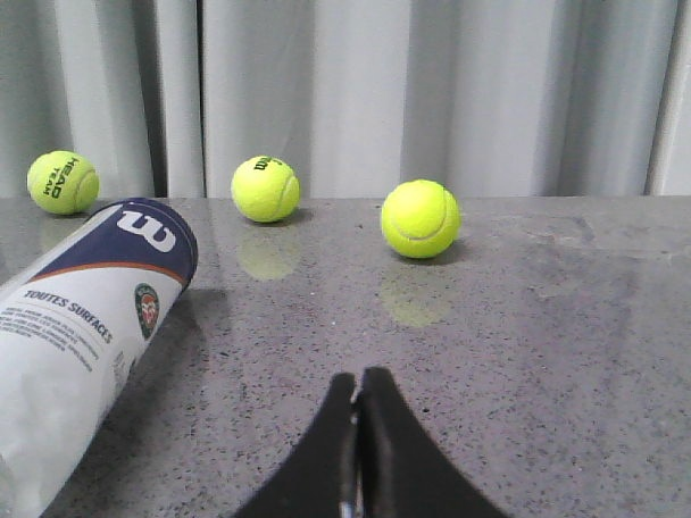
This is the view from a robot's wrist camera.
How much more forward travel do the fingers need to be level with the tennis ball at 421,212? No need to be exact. Along the gripper's pointing direction, the tennis ball at 421,212 lies ahead of the fingertips by 33 cm.
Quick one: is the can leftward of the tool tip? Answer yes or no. Yes
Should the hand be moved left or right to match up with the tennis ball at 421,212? To line up with the tennis ball at 421,212, the gripper must shift right.
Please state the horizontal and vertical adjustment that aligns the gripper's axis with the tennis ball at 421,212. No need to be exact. Aligning the claw with the tennis ball at 421,212 in the gripper's frame takes 4 cm right and 5 cm down.
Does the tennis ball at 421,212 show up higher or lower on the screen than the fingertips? In the camera image, the tennis ball at 421,212 appears higher than the fingertips.
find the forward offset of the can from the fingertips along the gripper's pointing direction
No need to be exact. Depth-wise, along the approach, the can lies in front of the fingers by 12 cm.
